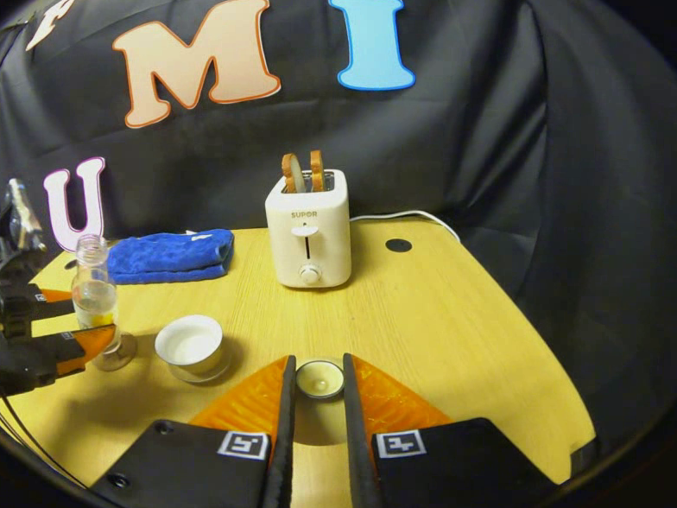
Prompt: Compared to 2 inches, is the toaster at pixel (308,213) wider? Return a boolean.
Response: true

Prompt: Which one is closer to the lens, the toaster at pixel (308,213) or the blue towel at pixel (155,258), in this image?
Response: toaster

